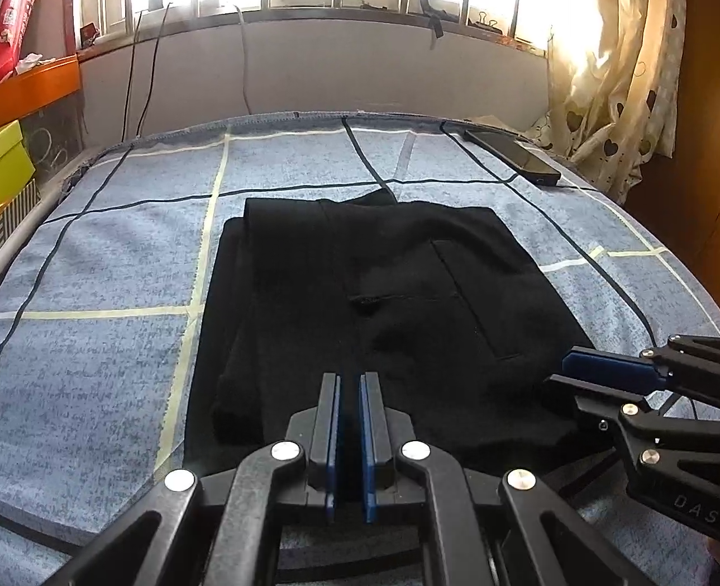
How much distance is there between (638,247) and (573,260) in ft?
0.47

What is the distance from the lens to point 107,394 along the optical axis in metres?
0.14

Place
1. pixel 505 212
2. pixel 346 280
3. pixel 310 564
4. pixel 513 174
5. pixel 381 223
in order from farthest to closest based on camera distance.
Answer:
1. pixel 513 174
2. pixel 505 212
3. pixel 381 223
4. pixel 346 280
5. pixel 310 564

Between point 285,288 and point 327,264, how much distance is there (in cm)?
2.9

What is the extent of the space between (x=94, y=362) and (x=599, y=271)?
394 millimetres

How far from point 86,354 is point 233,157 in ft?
0.98

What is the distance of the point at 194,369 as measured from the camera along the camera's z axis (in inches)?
6.21

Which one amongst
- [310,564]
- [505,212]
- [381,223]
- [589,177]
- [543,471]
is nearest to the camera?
[310,564]

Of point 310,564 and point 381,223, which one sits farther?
point 381,223

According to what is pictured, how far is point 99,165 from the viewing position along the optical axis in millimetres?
367

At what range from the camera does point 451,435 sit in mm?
130

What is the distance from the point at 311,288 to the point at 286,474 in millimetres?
118

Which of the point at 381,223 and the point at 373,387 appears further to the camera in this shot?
the point at 381,223

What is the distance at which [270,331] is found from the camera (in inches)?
6.22

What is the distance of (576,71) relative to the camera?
0.57 meters

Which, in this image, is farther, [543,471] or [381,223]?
[381,223]

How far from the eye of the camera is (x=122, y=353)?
0.543 feet

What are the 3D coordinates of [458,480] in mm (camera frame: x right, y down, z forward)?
(22, 42, 67)

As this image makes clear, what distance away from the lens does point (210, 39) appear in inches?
18.73

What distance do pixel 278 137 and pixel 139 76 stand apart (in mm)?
392

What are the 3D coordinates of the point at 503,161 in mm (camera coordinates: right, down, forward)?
(198, -180, 419)

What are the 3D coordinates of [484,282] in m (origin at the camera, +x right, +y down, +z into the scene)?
(0.076, -0.007, 0.200)

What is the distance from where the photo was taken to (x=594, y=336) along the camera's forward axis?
0.20 m
